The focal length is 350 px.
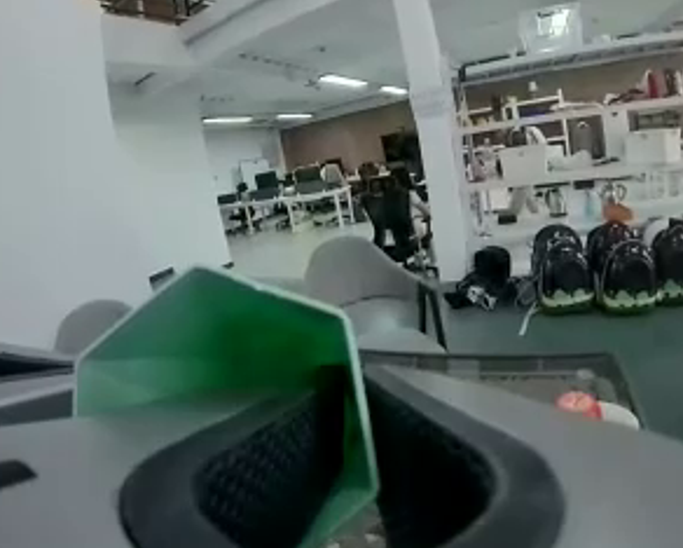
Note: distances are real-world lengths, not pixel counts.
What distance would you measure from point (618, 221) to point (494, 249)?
0.879 m

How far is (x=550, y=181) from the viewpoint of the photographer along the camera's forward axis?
2099 millimetres

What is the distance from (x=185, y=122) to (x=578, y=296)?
5070 millimetres

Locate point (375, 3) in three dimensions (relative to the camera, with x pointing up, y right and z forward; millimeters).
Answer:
(2315, 293, 2459)

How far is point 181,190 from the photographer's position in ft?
14.930

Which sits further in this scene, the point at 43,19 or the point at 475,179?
the point at 475,179

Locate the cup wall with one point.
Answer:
(216, 347)

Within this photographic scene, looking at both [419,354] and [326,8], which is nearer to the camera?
[419,354]

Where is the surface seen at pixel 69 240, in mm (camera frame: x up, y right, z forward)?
(82, -1011, 1127)

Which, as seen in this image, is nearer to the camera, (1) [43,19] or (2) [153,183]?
(1) [43,19]

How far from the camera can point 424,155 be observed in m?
2.371

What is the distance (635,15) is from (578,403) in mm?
5682

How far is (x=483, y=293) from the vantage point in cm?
218.9

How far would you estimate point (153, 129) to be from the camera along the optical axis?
4.121 meters

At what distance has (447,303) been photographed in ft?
7.806

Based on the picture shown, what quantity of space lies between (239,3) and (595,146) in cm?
664.3

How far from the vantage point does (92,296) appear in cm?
122.1

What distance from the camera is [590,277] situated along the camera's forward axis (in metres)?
1.796
